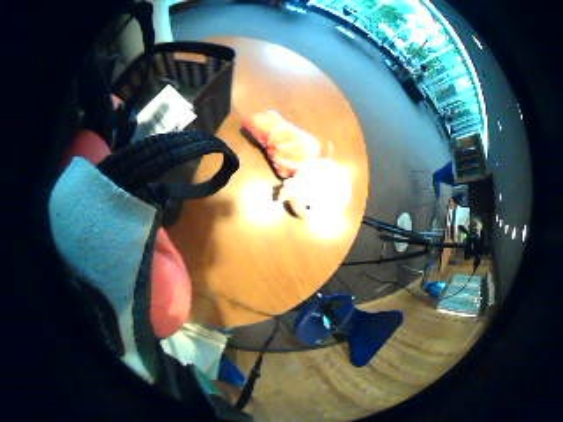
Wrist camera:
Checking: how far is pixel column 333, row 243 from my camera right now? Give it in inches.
About 12.4 in from the camera.
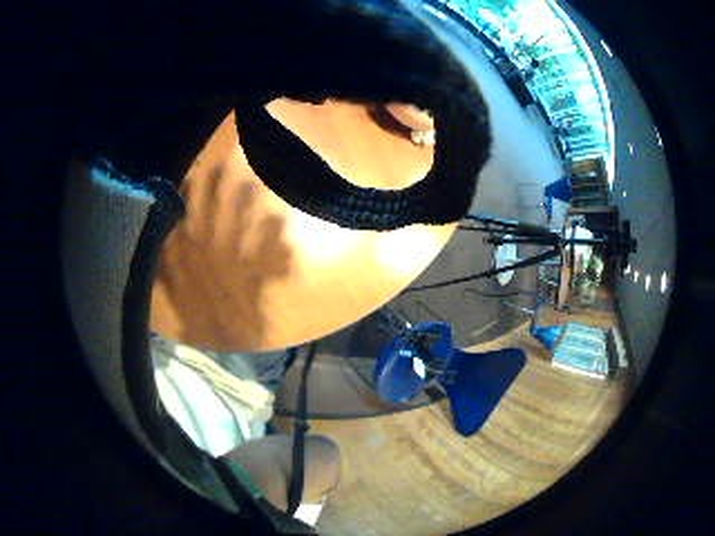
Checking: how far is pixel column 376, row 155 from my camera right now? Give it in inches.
About 8.2 in from the camera.
